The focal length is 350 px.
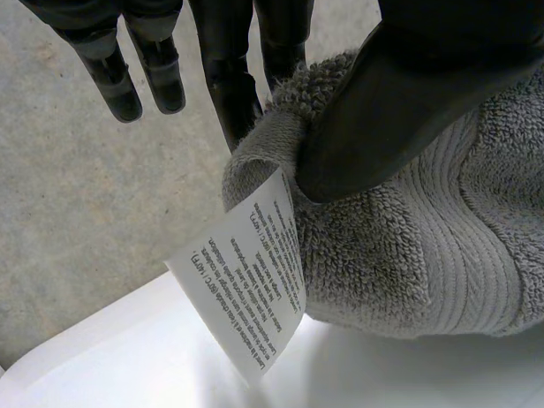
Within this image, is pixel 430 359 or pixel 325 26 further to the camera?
pixel 325 26

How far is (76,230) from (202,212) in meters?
0.217

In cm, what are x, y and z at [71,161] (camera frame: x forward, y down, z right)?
(57.6, -7.1, -33.4)

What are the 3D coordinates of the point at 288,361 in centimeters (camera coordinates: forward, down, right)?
(29.8, 13.7, 1.4)

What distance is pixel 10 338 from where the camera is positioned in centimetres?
57.9

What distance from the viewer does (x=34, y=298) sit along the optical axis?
0.583 meters

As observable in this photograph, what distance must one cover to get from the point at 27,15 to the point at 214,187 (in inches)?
15.38

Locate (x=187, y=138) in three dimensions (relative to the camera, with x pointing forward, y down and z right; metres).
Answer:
(0.633, -0.120, -0.154)

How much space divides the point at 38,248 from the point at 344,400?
560 millimetres

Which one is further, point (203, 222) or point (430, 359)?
point (203, 222)

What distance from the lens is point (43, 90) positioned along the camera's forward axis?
550mm

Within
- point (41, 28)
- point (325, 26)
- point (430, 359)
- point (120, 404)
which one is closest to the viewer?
point (430, 359)

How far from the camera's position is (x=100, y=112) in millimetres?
581

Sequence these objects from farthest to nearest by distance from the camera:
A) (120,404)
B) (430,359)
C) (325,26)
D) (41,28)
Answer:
1. (325,26)
2. (41,28)
3. (120,404)
4. (430,359)

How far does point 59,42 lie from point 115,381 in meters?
0.509

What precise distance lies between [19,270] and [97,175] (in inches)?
7.95

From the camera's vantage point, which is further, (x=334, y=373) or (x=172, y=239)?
(x=172, y=239)

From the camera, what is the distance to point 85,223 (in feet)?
1.950

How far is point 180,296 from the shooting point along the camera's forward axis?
0.520m

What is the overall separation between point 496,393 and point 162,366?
31.5 centimetres

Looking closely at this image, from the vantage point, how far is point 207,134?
64.4 cm

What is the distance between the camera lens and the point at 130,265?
2.062ft

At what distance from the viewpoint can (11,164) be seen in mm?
548
